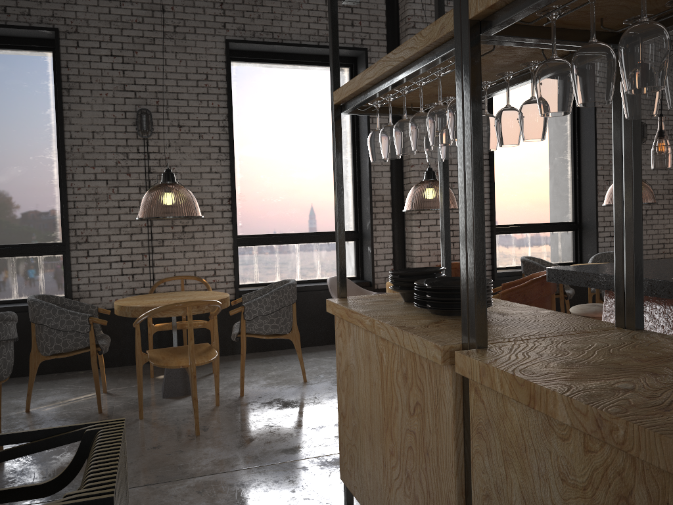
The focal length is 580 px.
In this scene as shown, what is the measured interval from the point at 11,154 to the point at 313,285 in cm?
337

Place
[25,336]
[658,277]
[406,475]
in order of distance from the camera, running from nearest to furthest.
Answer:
[406,475]
[658,277]
[25,336]

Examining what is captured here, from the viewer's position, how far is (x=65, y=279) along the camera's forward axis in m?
5.99

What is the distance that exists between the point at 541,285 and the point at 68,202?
451 cm

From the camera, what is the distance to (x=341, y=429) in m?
2.79

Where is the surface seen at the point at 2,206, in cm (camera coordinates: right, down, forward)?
(-334, -34, 583)

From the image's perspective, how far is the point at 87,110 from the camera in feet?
19.0

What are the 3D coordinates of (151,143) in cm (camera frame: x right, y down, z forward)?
(-190, -99, 597)

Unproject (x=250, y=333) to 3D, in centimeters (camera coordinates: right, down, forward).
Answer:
(-72, 78, 488)

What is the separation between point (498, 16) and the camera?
156cm

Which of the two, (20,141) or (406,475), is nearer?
(406,475)

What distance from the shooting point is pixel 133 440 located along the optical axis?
386 cm

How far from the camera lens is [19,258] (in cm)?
589

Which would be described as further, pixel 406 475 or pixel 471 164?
pixel 406 475

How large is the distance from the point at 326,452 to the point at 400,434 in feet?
5.18

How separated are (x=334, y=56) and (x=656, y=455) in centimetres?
225

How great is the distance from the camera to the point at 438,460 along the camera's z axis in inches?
72.8

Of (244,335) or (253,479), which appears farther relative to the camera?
(244,335)

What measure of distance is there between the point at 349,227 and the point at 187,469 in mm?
4036

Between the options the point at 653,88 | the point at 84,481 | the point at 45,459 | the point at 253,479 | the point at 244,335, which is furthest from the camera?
the point at 244,335

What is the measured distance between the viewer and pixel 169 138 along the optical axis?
6.03m

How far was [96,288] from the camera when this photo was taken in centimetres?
584

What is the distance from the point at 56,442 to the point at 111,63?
4.72 m
